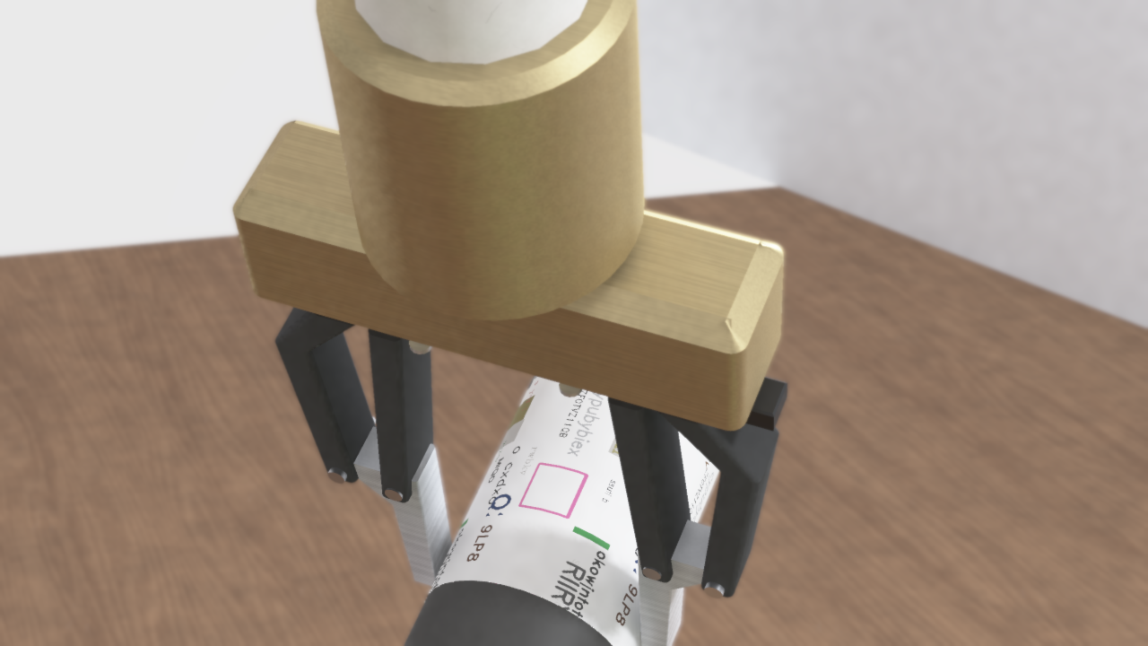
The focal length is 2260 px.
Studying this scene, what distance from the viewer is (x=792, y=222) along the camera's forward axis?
14.705ft

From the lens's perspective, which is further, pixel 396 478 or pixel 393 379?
pixel 396 478

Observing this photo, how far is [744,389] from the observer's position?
0.444 metres

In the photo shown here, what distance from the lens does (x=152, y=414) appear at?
3486 millimetres

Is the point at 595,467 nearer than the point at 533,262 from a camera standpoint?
No

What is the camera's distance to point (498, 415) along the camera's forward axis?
3515 mm

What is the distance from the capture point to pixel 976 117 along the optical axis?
4.205 metres

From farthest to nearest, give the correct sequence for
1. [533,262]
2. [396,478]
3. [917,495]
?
1. [917,495]
2. [396,478]
3. [533,262]

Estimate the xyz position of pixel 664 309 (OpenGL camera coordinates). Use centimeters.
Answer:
(1.7, 0.3, -43.6)

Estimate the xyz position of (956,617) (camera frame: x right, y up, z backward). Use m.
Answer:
(0.494, -0.380, -2.919)

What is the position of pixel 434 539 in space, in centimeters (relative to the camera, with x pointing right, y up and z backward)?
(-3.5, -5.4, -56.0)

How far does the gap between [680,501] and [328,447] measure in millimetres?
85

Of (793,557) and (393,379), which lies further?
(793,557)

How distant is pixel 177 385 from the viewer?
360.2 centimetres

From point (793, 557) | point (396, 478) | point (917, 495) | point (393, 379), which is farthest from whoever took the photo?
point (917, 495)

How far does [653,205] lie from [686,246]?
4.132m

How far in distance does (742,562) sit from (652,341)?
88 millimetres

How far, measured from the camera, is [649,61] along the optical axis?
196.86 inches

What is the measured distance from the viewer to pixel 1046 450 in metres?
3.437

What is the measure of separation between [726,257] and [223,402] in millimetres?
3155

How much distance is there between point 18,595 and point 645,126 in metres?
2.446

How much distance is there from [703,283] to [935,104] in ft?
12.881

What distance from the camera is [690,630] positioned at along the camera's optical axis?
2.870 metres
